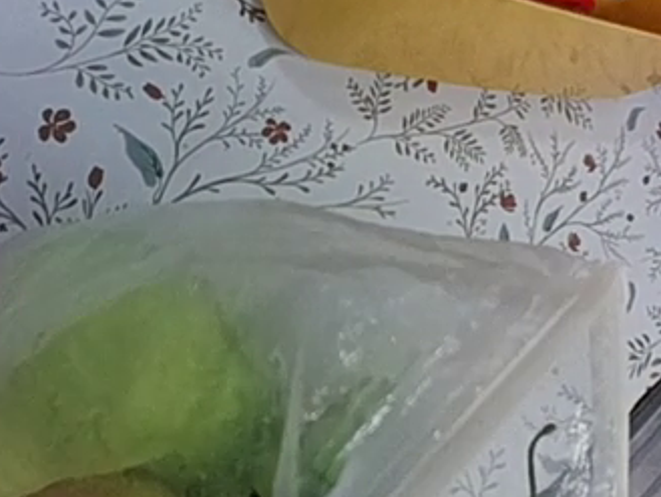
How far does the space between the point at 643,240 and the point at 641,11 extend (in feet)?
0.515

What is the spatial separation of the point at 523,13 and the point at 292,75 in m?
0.124

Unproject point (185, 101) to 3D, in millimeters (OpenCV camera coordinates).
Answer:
(-67, -68, 308)

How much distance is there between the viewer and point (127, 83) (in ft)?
0.974

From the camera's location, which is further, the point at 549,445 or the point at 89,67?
the point at 549,445

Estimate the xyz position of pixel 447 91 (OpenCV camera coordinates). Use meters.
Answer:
(0.067, -0.088, 0.377)

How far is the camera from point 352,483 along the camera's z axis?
8.9cm

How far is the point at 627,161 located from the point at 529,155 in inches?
3.80

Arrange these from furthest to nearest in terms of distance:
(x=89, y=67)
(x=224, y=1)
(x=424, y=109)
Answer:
(x=424, y=109)
(x=224, y=1)
(x=89, y=67)

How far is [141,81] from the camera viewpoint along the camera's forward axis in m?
0.300

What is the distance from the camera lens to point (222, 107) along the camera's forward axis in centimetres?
31.6

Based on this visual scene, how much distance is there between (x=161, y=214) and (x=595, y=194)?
10.91 inches

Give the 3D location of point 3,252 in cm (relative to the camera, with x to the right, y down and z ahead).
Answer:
(-13.2, 0.4, 25.5)

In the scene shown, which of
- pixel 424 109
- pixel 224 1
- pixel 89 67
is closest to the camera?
pixel 89 67

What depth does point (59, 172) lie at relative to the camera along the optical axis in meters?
0.278

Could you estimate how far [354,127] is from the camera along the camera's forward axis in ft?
1.136

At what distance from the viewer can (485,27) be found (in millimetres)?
279

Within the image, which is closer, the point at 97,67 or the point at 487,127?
the point at 97,67

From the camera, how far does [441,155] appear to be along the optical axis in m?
0.368

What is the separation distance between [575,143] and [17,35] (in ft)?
1.092

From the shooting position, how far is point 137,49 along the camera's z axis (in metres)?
0.301

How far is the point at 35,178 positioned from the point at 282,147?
0.386 feet

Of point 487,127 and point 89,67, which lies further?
point 487,127
